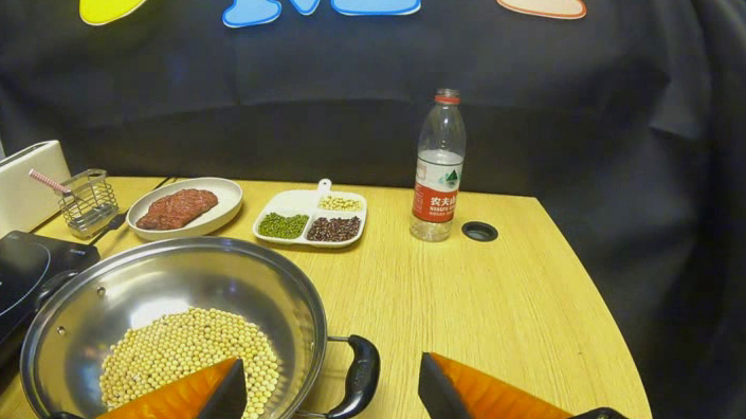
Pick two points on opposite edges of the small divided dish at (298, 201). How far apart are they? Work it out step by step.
Actual span: about 16.9 cm
Opposite edges: (263, 208), (366, 216)
Span in the image = sqrt((366 - 263)^2 + (216 - 208)^2) = 103 px
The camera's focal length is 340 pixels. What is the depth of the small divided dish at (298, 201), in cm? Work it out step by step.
Distance = focal length * actual span / span in the image = 340 * 16.9 / 103 = 55.8 cm
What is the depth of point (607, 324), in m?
0.281
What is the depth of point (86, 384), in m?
0.218
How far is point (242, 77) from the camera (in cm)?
56.5
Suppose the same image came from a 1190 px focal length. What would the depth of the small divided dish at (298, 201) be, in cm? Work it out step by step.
Distance = focal length * actual span / span in the image = 1190 * 16.9 / 103 = 195.3 cm
